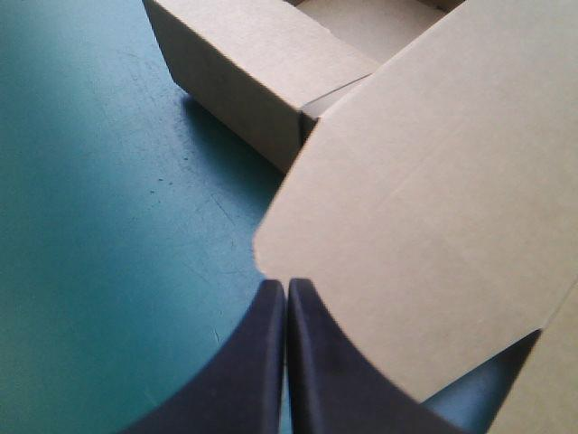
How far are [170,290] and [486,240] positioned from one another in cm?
22.0

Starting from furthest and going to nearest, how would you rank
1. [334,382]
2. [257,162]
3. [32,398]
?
[257,162] → [32,398] → [334,382]

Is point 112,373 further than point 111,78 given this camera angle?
No

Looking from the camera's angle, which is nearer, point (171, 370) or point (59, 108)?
point (171, 370)

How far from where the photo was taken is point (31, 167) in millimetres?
413

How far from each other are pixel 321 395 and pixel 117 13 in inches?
22.85

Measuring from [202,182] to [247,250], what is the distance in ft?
0.268

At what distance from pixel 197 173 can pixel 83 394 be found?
19.0cm

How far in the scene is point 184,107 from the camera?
448 millimetres

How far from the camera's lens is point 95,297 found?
0.335 metres

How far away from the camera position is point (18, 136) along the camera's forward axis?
17.15 inches

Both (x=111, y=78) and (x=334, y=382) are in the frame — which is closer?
(x=334, y=382)

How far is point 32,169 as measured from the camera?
411 millimetres

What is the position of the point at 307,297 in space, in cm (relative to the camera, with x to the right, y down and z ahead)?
(0.5, 2.4, 10.5)

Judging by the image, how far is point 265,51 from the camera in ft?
1.070

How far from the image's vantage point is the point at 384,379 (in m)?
0.072

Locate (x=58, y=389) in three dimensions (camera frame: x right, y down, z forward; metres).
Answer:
(-0.150, 0.129, 0.299)

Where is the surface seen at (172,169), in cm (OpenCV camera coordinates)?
(-10.1, -2.3, 40.2)

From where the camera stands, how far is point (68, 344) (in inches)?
12.44

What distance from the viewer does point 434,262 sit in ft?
0.830

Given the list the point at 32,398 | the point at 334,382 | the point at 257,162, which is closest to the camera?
the point at 334,382

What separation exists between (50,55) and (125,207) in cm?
24.5

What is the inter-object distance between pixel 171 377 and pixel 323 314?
0.793 feet
